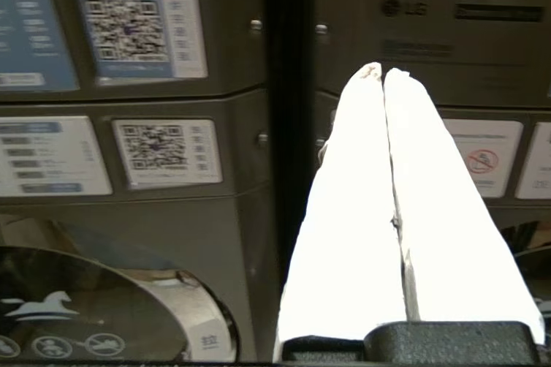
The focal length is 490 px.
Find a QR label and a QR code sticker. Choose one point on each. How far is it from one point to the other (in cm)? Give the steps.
QR label: pixel (167, 145), depth ≈ 50.7 cm
QR code sticker: pixel (125, 20), depth ≈ 42.6 cm
Gap across the image ≈ 11.6 cm
Depth gap = 50.7 - 42.6 = 8.1 cm
Total distance = √(gap across the image² + depth gap²) = √(11.6² + 8.1²) = 14.1 cm
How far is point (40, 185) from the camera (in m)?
0.521
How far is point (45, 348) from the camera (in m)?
0.723
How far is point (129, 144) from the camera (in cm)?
50.2
